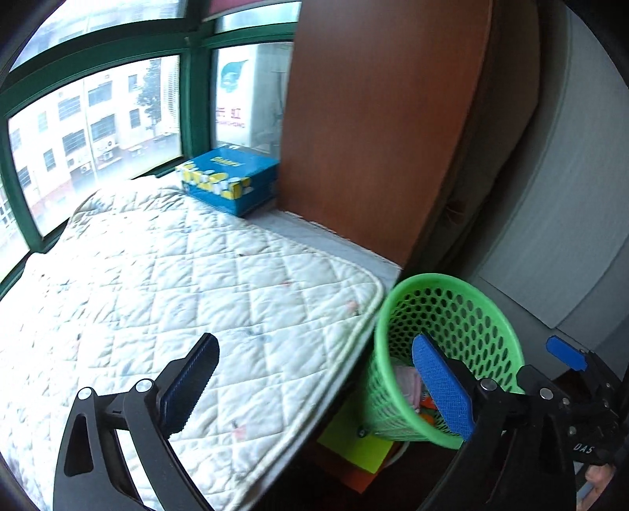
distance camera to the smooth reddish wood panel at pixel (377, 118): 30.1cm
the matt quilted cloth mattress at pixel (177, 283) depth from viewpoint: 34.5cm
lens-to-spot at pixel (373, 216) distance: 40.8cm
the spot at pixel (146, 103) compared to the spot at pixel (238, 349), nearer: The spot at pixel (238, 349)
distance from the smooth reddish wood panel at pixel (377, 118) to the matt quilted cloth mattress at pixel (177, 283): 40.1cm
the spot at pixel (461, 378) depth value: 7.0cm
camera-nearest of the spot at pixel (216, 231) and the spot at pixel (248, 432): The spot at pixel (248, 432)
